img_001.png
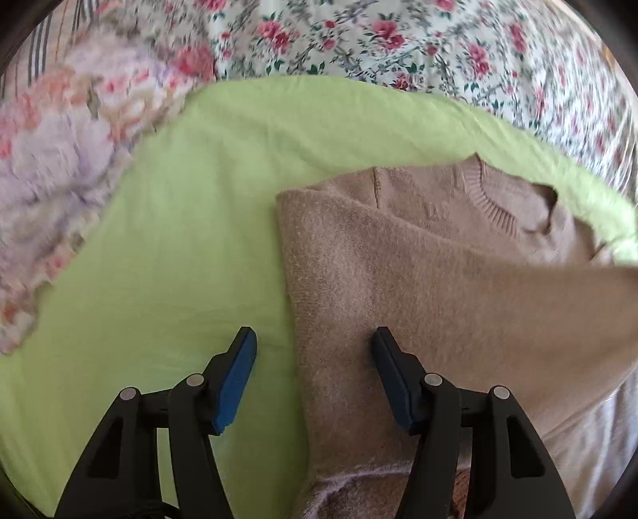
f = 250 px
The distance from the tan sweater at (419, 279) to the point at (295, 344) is 3.0 in.
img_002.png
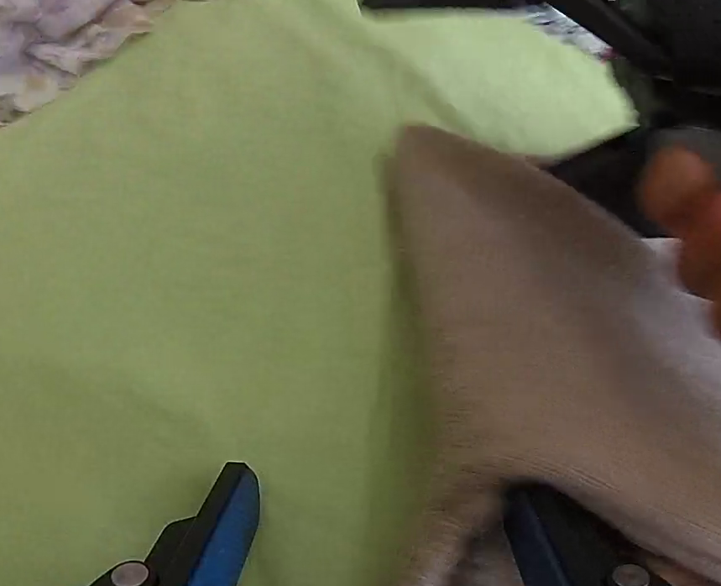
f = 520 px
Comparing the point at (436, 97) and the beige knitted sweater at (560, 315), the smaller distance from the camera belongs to the beige knitted sweater at (560, 315).
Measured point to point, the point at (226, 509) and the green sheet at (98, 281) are 3.8 in apart.
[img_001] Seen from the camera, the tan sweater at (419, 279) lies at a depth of 5.1 in.
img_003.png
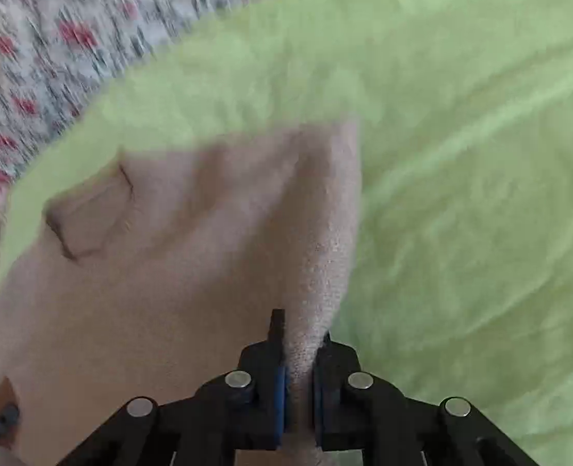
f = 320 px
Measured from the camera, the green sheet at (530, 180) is 3.9 in away.
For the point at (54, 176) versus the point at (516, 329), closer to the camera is the point at (516, 329).
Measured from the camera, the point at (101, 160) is 10.7 in away.
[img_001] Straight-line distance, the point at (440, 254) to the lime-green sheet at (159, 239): 7.6 in.
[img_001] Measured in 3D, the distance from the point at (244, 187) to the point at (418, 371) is 6.7 in.
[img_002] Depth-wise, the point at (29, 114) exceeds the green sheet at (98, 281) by 2.3 in.
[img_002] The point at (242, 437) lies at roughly 5.1 in from the camera.
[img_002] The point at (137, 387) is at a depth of 5.2 in.
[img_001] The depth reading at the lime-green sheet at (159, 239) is 6.1 in.
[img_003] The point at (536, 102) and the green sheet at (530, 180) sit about 1.7 in from each other.
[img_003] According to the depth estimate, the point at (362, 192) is 5.5 in from the camera.
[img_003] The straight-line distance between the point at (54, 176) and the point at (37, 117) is 4.1 in.
